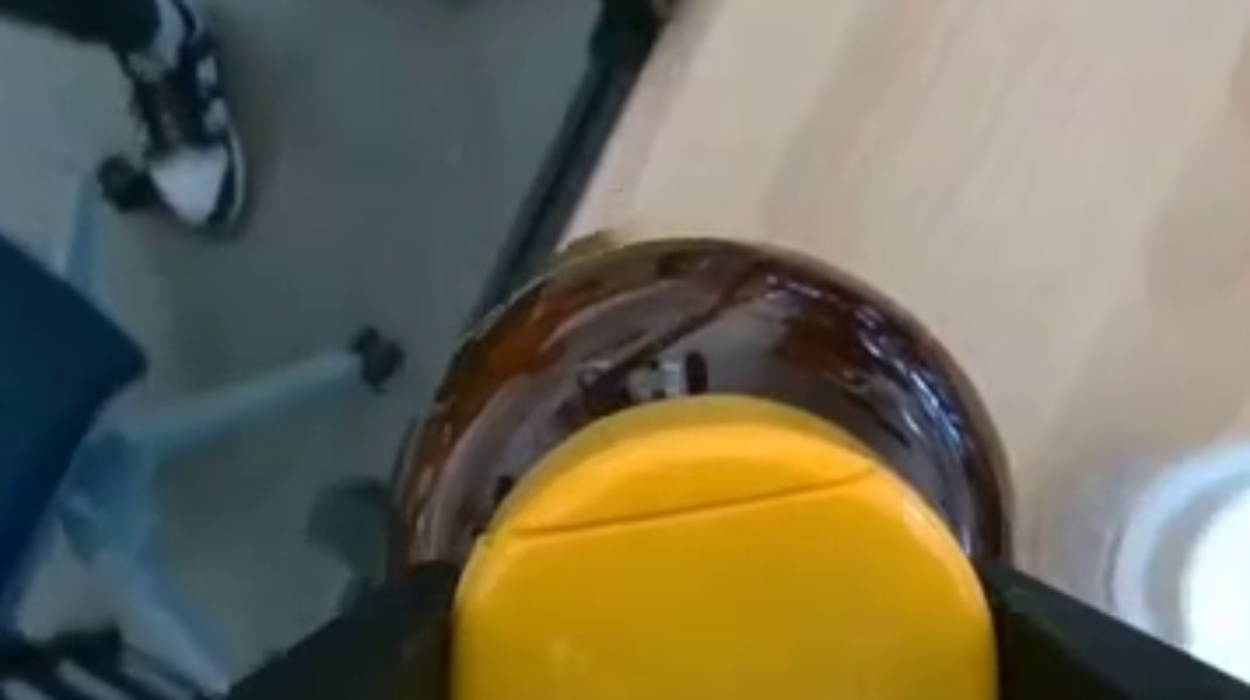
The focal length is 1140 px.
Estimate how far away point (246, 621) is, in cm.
127.9
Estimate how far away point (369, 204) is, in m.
1.282
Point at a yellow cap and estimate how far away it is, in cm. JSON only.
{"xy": [730, 642], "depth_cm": 9.0}
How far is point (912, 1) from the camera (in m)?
0.271
